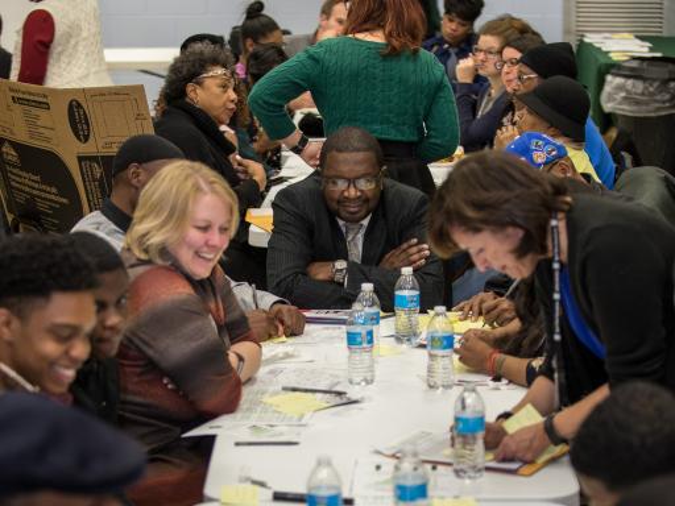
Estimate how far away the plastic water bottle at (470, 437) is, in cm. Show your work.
Opposite edges: (469, 383), (468, 480)
Actual size parallel to the image plane ≈ 21.5 cm
Size in pixels = √((469 - 468)² + (480 - 383)²) = 97 px
Focal length ≈ 1890 px
Distance = focal length · actual size / size in pixels = 1890 · 21.5 / 97 = 418.9 cm
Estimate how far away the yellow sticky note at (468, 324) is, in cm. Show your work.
Opposite edges: (448, 313), (489, 327)
Actual size parallel to the image plane ≈ 14.2 cm
Size in pixels = √((489 - 448)² + (327 - 313)²) = 43 px
Distance = focal length · actual size / size in pixels = 1890 · 14.2 / 43 = 624.1 cm
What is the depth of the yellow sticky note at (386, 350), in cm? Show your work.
Opposite edges: (373, 350), (402, 350)
Actual size parallel to the image plane ≈ 8.7 cm
Size in pixels = 402 - 373 = 29 px
Distance = focal length · actual size / size in pixels = 1890 · 8.7 / 29 = 567.0 cm
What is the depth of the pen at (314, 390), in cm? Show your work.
Opposite edges: (281, 388), (346, 393)
Actual size parallel to the image plane ≈ 17.8 cm
Size in pixels = √((346 - 281)² + (393 - 388)²) = 65 px
Distance = focal length · actual size / size in pixels = 1890 · 17.8 / 65 = 517.6 cm
